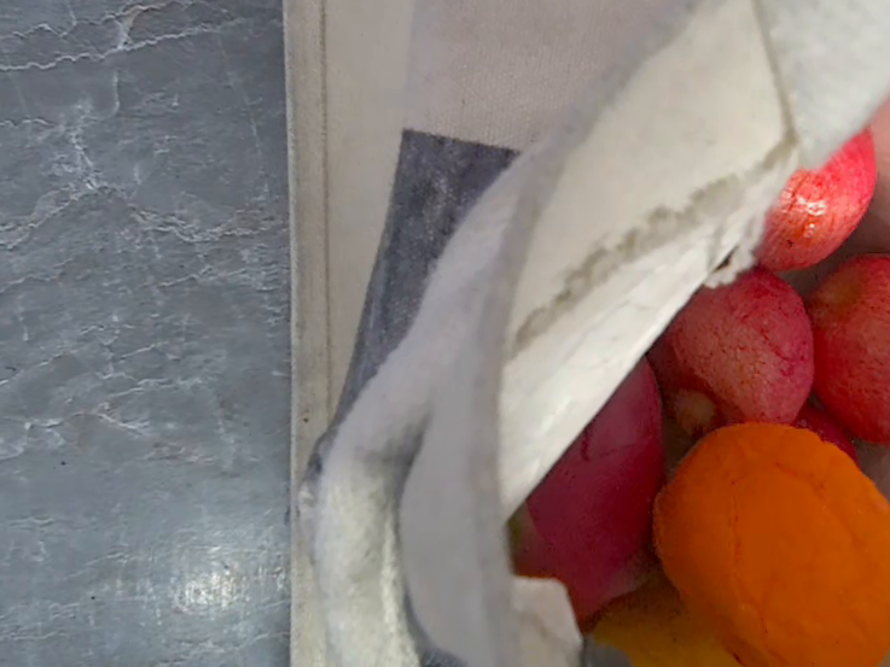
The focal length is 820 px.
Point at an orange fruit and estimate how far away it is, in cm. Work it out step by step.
Pixel: (784, 556)
Edges: (712, 630), (866, 477)
Apparent span = √((866 − 712)² + (630 − 477)²) = 217 px
Physical span ≈ 5.7 cm
Distance = focal length × physical span ÷ apparent span = 820 × 5.7 ÷ 217 = 21.5 cm
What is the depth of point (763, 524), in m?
0.22
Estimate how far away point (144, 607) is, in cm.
28.8
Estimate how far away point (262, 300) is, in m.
0.28
